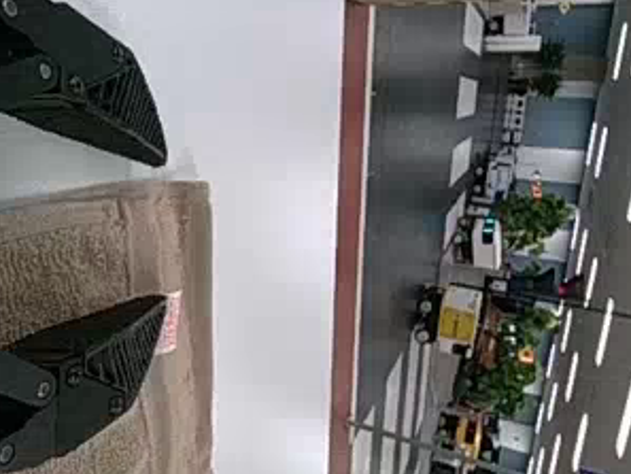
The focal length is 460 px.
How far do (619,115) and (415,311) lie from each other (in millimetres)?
7649

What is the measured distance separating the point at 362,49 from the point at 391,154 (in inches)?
41.68

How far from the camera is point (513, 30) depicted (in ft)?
25.636

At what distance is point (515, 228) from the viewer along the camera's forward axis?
8454 mm

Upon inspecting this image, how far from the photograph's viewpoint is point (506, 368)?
10.210 meters

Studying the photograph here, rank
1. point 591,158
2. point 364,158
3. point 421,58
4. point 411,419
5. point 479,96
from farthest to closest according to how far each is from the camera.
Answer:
point 591,158 → point 479,96 → point 411,419 → point 421,58 → point 364,158

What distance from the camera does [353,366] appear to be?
135.67 inches

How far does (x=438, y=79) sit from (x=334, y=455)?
12.257 feet

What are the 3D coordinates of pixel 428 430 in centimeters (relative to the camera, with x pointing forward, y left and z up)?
(744.5, -183.0, -313.9)

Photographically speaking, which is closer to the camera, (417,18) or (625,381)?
(417,18)

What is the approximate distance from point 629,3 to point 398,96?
987.1 cm

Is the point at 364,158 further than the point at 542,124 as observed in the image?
No

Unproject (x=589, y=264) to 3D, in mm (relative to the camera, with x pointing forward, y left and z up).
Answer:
(10327, -6291, -632)

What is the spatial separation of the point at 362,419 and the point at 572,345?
9.170m

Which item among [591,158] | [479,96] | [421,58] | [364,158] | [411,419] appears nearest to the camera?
[364,158]

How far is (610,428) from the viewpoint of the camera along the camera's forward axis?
669.4 centimetres

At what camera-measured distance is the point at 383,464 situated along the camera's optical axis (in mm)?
5013

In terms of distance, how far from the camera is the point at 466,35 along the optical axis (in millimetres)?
5955

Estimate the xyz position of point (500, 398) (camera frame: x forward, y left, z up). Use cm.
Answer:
(972.3, -394.8, -344.8)

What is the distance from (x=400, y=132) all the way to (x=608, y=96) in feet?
33.794

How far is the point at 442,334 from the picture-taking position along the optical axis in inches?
206.70

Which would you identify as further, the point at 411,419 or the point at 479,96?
the point at 479,96

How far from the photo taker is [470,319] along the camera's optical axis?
16.676 ft
